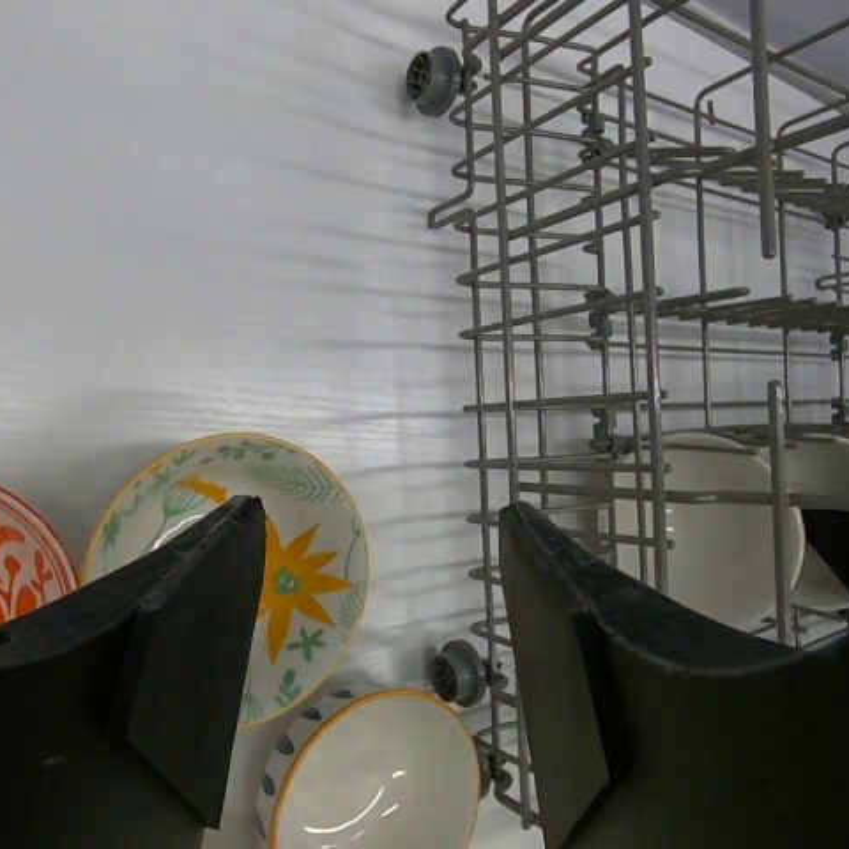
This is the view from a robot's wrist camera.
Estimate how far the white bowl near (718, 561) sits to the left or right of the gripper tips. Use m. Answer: Around 0.176 m to the right.
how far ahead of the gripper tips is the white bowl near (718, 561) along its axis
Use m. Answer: Approximately 0.104 m.
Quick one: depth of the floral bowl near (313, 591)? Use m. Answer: 0.323 m from the camera.
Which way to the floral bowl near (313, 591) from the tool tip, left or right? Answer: The floral bowl near (313, 591)? left.
